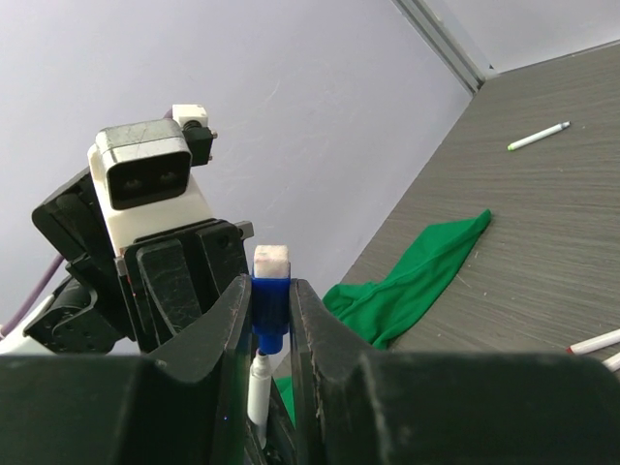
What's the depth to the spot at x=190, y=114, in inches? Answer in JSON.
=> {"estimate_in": 9.1}
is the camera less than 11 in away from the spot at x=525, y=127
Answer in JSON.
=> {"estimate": false}
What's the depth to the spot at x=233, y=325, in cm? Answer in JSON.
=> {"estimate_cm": 9.7}
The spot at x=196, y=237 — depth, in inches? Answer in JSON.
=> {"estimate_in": 8.7}
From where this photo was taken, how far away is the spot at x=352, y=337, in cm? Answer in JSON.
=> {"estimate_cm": 9.1}
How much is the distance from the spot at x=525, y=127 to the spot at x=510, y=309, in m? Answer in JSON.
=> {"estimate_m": 0.320}
